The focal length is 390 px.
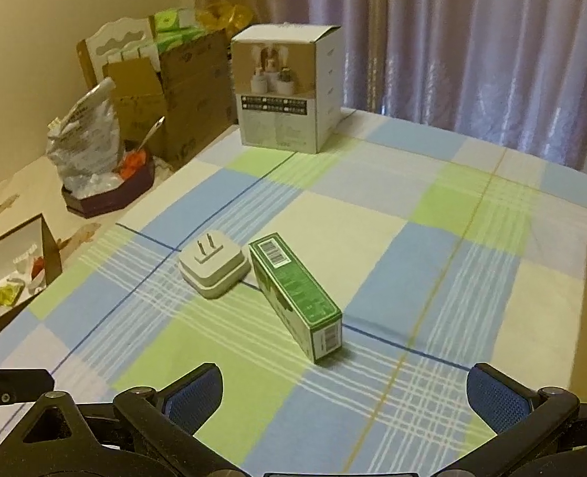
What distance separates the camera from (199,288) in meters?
0.395

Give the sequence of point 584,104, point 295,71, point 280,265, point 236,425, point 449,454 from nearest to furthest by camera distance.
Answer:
point 449,454
point 236,425
point 280,265
point 295,71
point 584,104

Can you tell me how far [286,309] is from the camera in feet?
1.084

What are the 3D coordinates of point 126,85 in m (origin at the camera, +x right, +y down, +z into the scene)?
(-0.546, -0.497, 1.123)

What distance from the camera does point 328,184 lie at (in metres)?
0.535

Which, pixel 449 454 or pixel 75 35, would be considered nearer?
pixel 449 454

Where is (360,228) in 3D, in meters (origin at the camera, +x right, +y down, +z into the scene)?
(0.079, -0.012, 0.459)

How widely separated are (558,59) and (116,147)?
4.945ft

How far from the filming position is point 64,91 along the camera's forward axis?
1.429 meters

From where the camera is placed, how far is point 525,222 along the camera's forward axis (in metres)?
0.445

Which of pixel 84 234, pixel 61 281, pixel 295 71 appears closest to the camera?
pixel 61 281

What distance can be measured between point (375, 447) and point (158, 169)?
3.652 ft

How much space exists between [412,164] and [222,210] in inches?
11.15

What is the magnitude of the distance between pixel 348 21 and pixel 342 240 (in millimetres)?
1242

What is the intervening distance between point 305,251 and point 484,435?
0.266 meters

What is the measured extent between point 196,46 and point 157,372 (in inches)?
45.84

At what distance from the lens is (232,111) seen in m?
1.510

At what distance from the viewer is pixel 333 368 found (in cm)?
32.1

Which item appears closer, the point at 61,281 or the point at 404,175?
the point at 61,281

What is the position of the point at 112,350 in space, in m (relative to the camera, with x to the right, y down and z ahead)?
(-0.182, 0.106, 0.349)

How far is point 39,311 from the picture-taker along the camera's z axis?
1.295 ft

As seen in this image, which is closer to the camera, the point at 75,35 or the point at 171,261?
the point at 171,261

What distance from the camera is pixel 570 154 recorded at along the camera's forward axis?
3.993 feet
